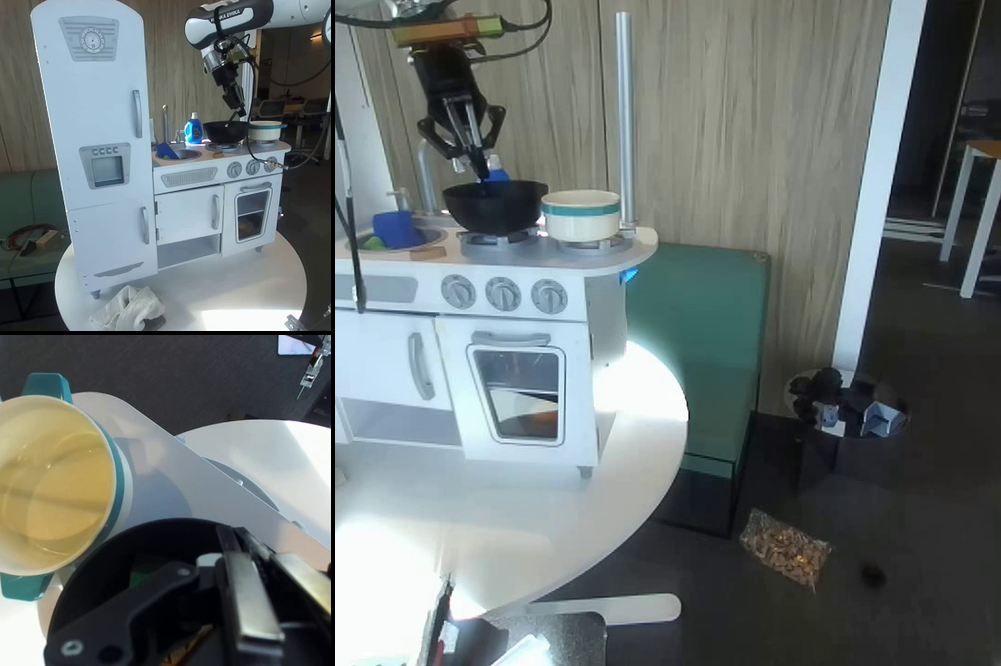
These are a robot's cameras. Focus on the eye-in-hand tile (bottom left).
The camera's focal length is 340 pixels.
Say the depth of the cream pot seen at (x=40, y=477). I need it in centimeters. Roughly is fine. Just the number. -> 29
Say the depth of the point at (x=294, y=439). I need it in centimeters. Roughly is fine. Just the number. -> 72
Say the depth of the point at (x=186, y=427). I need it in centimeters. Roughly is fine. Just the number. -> 153
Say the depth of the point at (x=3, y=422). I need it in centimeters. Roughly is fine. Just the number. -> 25
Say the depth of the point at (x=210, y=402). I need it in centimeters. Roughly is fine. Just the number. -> 153
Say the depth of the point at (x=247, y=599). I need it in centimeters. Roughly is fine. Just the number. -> 9
